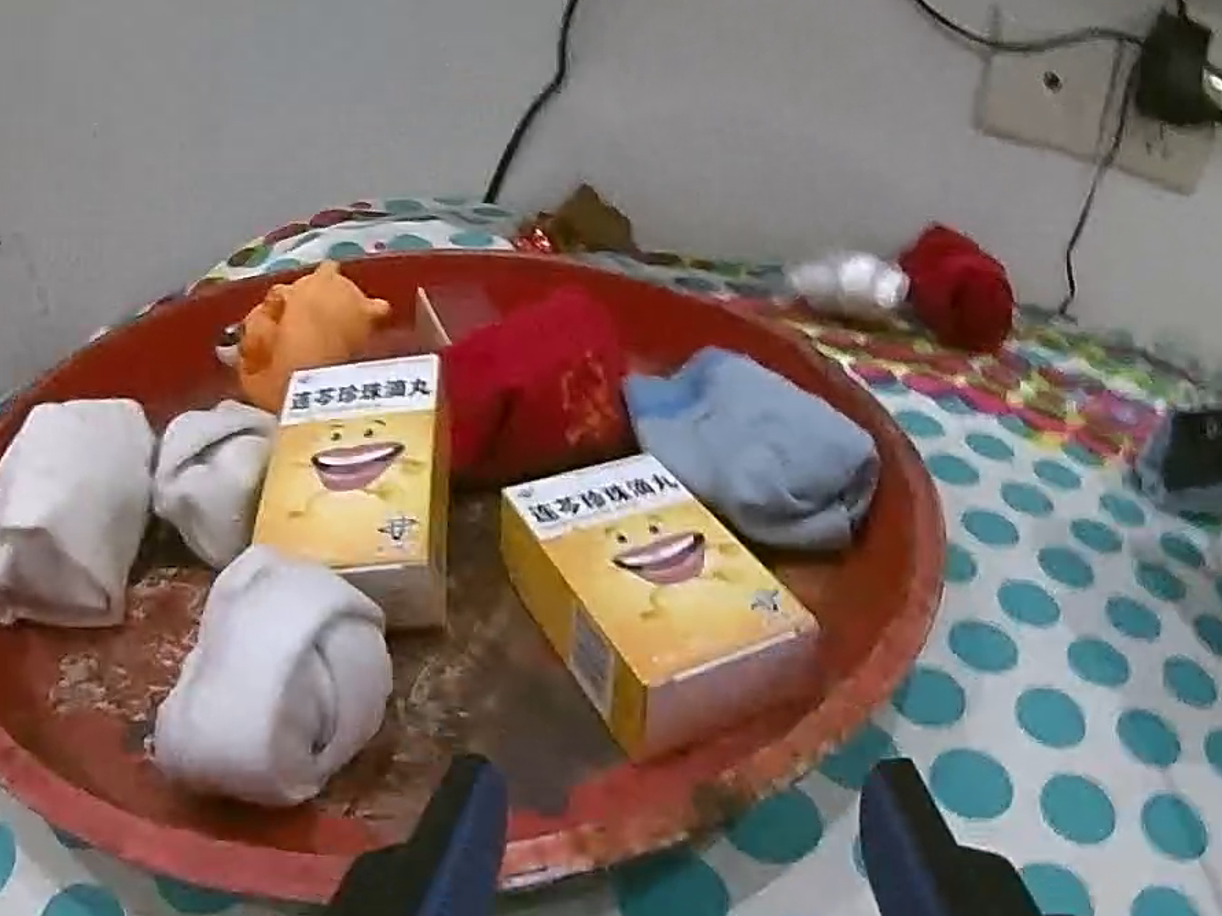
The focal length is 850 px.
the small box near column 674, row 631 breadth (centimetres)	5.8
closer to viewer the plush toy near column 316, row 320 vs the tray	tray
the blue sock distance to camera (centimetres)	27.1
